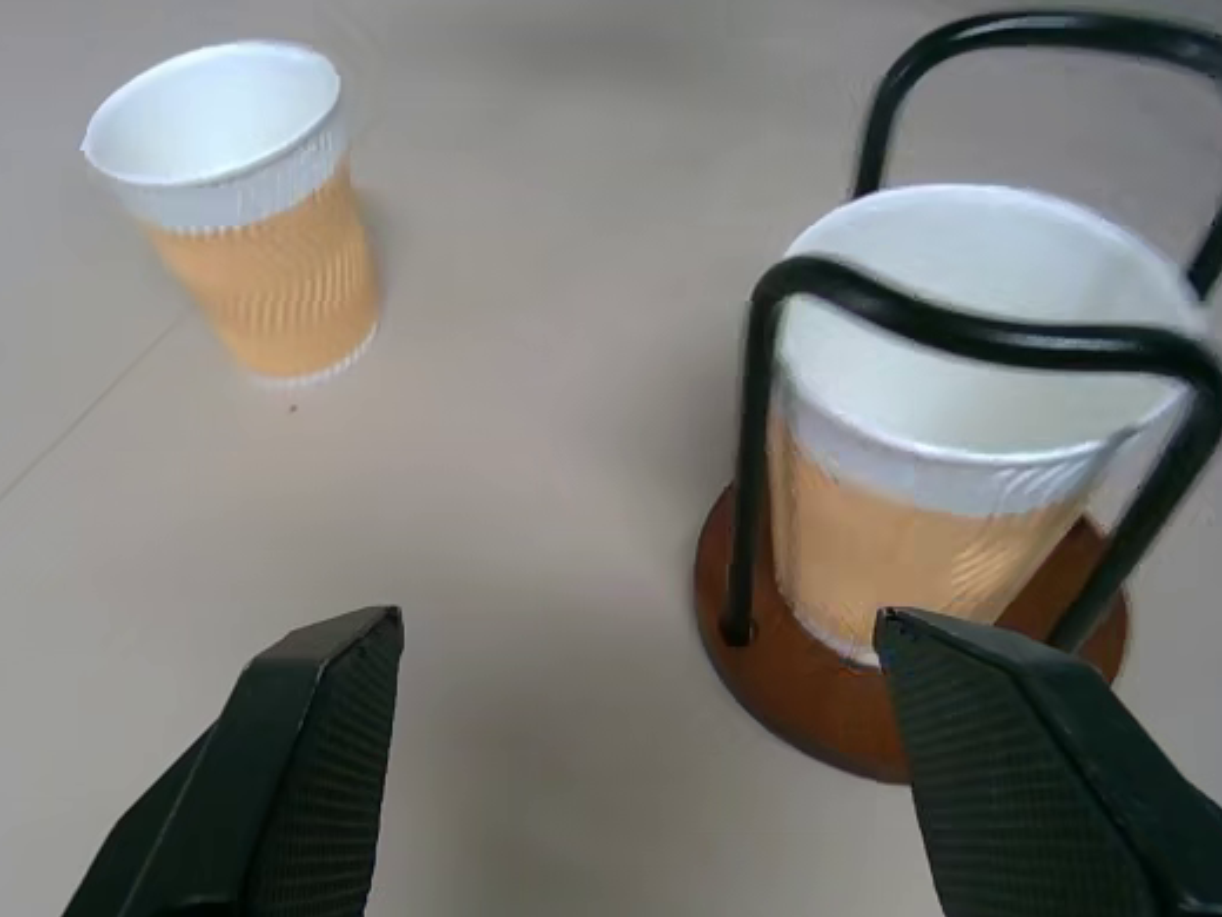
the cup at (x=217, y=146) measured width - 66 mm
